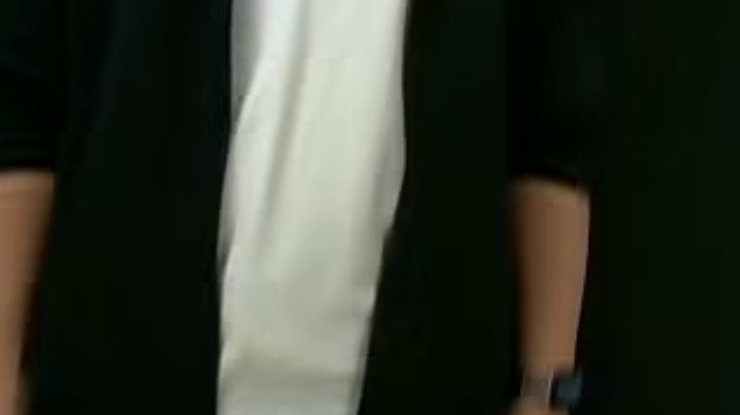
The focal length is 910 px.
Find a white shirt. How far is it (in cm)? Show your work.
Position in the image: (302, 85)
Endpoints: (232, 98), (402, 102)
Size in pixels = √((402 - 232)² + (102 - 98)²) = 170 px
Actual size ≈ 13.1 cm
Depth = focal length × actual size / size in pixels = 910 × 13.1 / 170 = 70.1 cm
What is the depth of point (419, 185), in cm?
72.5
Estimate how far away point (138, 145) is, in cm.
69.4
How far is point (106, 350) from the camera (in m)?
0.729
